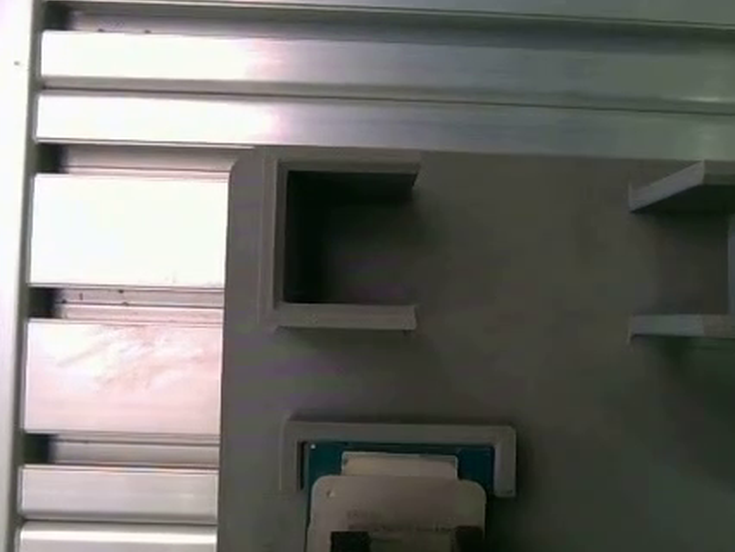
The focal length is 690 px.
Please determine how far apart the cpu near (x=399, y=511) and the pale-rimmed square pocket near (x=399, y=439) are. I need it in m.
The distance is about 0.018 m.
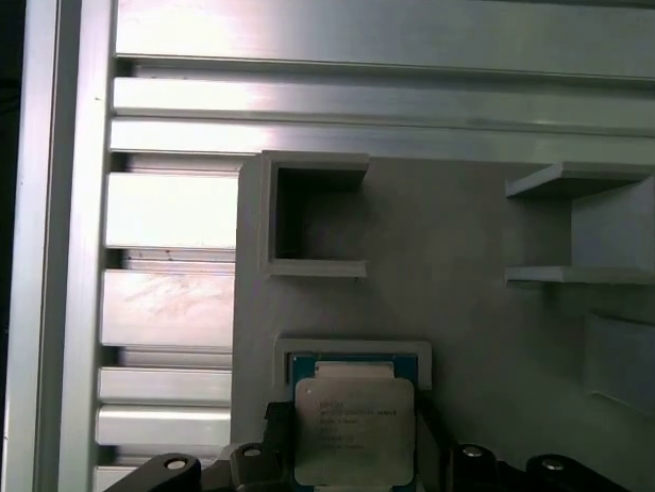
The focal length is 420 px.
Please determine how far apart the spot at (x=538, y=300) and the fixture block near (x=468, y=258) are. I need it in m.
The distance is about 0.033 m.
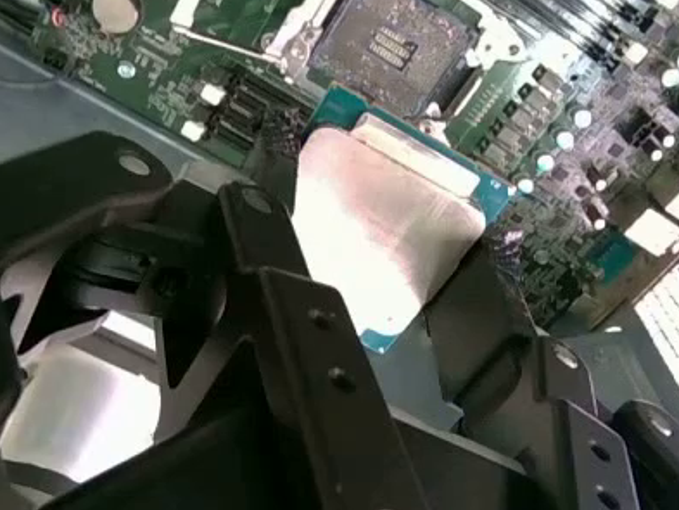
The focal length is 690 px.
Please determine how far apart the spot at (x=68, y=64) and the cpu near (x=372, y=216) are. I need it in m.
The distance is about 0.232 m.
